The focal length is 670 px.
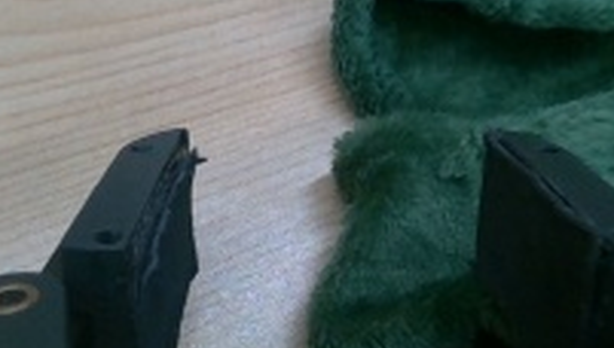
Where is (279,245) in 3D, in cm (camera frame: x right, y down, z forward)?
(-0.6, 1.4, 13.4)

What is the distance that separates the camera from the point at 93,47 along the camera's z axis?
0.14 metres

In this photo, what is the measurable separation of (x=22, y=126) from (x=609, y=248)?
11.2 cm

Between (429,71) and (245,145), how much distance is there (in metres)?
0.04

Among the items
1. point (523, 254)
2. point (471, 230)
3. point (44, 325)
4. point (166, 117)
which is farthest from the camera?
point (166, 117)

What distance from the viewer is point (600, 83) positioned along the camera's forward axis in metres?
0.15

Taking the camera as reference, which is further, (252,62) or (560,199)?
(252,62)

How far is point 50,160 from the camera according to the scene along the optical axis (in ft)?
0.43

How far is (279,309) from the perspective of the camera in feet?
0.42

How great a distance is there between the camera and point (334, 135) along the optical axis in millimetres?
147

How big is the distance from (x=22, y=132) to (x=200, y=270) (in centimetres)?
4.7

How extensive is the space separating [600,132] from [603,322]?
0.07m

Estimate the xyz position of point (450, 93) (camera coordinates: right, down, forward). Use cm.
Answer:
(3.2, -1.8, 15.1)

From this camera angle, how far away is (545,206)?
80mm

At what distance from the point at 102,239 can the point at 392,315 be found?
5.7cm

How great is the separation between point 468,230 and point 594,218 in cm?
4.6

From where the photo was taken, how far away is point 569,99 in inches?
6.08

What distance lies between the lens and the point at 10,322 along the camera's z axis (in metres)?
0.06

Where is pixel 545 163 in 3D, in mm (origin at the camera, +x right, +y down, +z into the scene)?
(30, -1, 86)

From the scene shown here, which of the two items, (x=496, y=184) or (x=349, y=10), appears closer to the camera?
(x=496, y=184)

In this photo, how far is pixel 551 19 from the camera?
0.472 feet

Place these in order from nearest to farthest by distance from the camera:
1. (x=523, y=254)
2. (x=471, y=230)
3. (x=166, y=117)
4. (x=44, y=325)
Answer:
1. (x=44, y=325)
2. (x=523, y=254)
3. (x=471, y=230)
4. (x=166, y=117)
